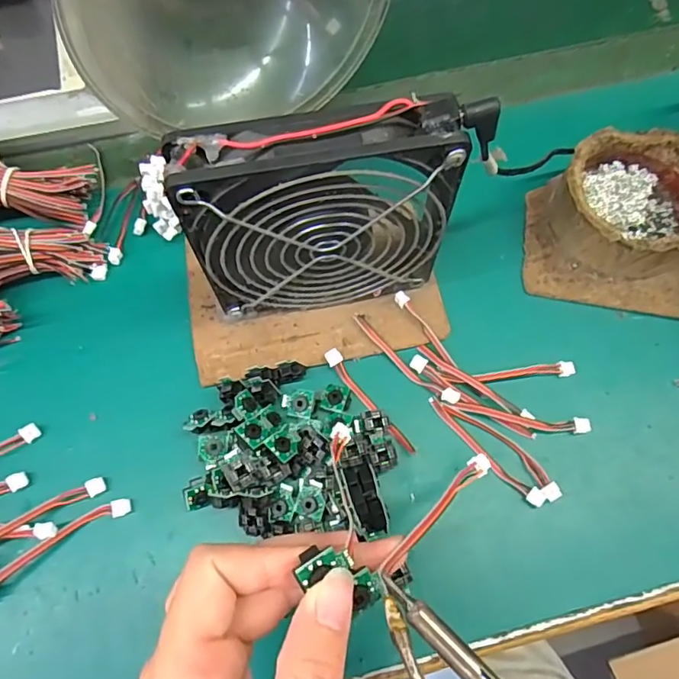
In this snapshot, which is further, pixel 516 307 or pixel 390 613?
pixel 516 307

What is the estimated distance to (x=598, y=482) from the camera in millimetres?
273

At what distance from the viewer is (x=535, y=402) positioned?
0.286 m

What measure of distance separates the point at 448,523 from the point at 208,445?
0.128 metres

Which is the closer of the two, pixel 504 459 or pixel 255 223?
pixel 255 223

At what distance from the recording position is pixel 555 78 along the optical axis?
38.0 cm

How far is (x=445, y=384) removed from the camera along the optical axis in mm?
287

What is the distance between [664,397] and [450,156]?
192mm

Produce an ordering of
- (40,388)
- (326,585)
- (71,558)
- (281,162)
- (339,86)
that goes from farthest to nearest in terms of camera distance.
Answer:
(339,86)
(40,388)
(71,558)
(281,162)
(326,585)

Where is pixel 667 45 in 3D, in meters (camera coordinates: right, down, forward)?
(0.240, -0.215, 0.382)

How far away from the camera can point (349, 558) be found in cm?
16.6

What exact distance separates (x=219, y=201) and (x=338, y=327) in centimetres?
11.6

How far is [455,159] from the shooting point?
0.204 m

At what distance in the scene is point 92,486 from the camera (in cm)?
26.7

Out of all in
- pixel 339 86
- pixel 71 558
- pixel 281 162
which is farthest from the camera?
pixel 339 86

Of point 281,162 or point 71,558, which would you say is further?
point 71,558

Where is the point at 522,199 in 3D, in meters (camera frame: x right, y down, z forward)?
(0.117, -0.090, 0.336)

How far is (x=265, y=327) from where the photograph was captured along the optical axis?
0.992ft

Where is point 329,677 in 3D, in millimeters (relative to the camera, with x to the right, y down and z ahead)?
(-3, 94, 146)

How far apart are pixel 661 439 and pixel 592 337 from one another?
0.064m

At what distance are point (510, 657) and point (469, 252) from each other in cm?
31.6

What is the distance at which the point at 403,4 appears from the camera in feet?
1.323

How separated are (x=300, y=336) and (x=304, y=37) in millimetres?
189
